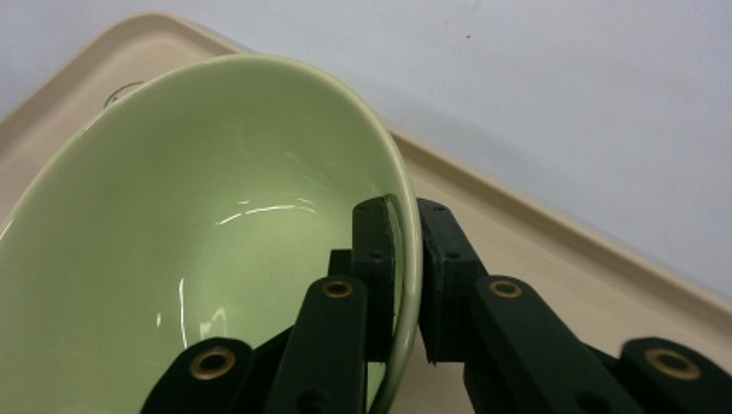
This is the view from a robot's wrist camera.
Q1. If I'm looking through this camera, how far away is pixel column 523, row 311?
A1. 2.4 inches

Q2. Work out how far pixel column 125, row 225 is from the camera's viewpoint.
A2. 4.4 inches

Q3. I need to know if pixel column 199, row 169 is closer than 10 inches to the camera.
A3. Yes

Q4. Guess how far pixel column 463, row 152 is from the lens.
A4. 6.3 inches

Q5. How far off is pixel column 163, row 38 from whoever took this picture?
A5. 8.7 inches

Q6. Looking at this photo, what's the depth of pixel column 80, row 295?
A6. 4.0 inches

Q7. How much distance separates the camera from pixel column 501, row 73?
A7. 6.8 inches

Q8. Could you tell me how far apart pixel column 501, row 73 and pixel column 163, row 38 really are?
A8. 7.6 inches

